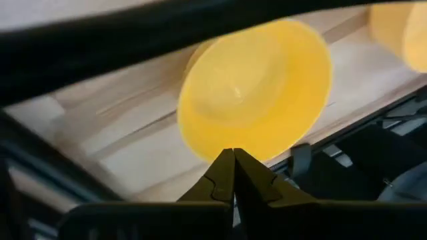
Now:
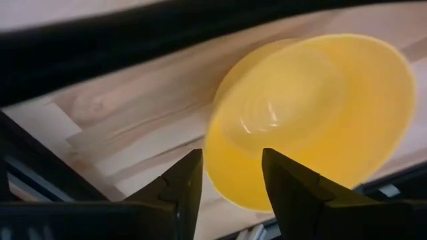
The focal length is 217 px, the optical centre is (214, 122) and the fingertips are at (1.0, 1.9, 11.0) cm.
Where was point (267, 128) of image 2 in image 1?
[233, 102]
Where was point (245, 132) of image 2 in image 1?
[213, 107]
